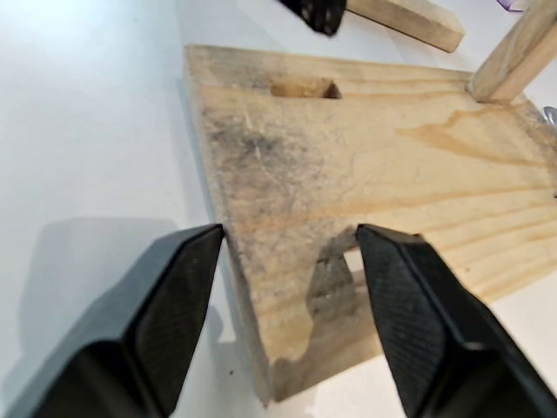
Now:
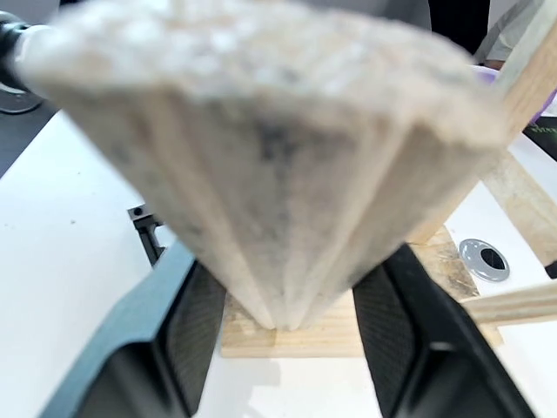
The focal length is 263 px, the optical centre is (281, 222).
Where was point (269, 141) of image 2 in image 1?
out of view
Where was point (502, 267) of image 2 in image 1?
out of view
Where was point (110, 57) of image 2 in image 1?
out of view
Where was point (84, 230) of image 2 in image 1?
out of view
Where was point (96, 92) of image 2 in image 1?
out of view
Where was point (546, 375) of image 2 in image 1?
out of view
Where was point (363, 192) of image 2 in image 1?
out of view
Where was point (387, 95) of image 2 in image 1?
out of view
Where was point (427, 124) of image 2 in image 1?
out of view
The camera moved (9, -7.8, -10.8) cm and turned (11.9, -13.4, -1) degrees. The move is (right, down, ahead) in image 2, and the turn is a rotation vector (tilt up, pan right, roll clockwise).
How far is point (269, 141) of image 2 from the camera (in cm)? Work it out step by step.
In image 1: out of view, so can't triangulate
Depth ≈ 4.2 cm
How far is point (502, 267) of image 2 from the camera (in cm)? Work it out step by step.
In image 1: out of view, so can't triangulate
Depth ≈ 28.7 cm
